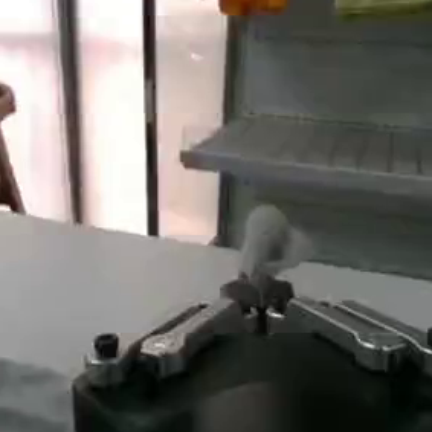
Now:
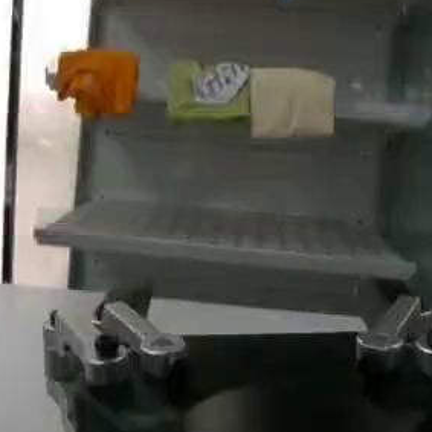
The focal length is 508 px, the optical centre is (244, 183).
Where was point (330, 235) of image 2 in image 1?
out of view
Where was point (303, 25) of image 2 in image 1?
out of view
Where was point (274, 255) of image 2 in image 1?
out of view
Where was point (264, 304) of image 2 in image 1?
out of view
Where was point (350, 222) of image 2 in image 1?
out of view
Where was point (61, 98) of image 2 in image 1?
out of view
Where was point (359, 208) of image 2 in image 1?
out of view
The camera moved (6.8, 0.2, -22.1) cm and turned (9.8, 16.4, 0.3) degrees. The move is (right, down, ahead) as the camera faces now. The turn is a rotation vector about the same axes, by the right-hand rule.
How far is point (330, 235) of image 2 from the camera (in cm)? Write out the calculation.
Same point in image 1: out of view, so can't triangulate
Depth by eye: about 136.6 cm
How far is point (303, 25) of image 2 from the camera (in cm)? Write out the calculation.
Same point in image 1: out of view, so can't triangulate
Depth by eye: about 151.2 cm
